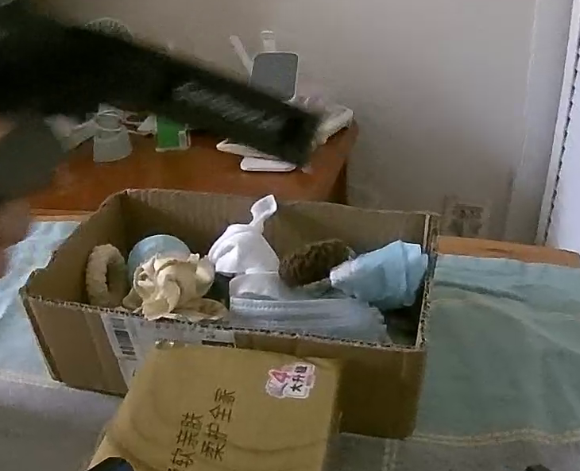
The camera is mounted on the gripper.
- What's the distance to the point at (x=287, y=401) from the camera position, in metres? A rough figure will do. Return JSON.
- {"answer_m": 0.24}
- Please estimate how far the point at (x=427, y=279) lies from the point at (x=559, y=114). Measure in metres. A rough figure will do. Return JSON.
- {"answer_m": 0.68}
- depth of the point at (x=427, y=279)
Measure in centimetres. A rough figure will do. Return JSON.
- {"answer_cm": 31}
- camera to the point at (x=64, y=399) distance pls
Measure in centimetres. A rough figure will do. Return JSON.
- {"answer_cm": 33}
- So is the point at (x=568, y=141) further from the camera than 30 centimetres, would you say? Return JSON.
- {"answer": true}
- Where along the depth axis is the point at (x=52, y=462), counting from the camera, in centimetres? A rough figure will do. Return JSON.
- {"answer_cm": 29}
